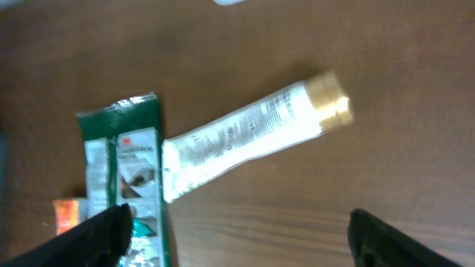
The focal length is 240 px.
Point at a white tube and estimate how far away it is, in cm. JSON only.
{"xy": [304, 110], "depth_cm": 21.0}
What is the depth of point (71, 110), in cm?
39.3
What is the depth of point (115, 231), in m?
0.086
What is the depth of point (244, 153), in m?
0.240
